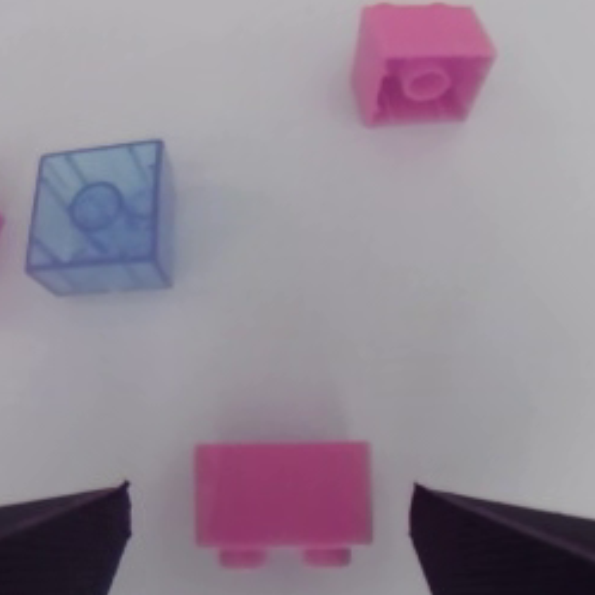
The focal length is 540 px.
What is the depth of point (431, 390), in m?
0.129
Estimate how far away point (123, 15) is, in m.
0.154
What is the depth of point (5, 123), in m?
0.147
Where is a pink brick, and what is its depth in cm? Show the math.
Position in the image: (285, 498)
Endpoints: (196, 507), (368, 503)
Apparent size = sqrt((368 - 196)^2 + (507 - 503)^2) = 172 px
Real size ≈ 3.1 cm
Depth = focal length * real size / apparent size = 540 * 3.1 / 172 = 9.7 cm
